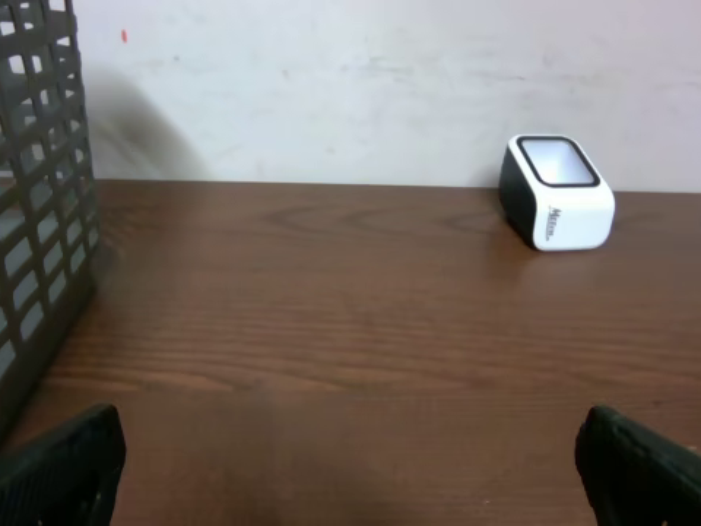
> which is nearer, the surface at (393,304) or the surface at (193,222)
The surface at (393,304).
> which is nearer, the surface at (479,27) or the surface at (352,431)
The surface at (352,431).
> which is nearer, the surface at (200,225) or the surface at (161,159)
The surface at (200,225).
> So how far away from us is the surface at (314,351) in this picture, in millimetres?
355 mm.
